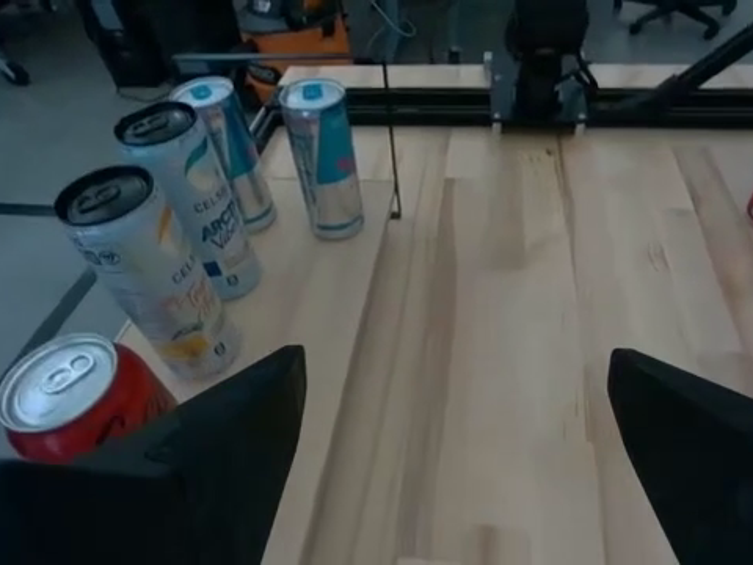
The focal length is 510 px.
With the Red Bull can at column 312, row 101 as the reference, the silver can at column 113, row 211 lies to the left in the picture.
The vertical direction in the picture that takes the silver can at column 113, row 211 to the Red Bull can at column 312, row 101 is up.
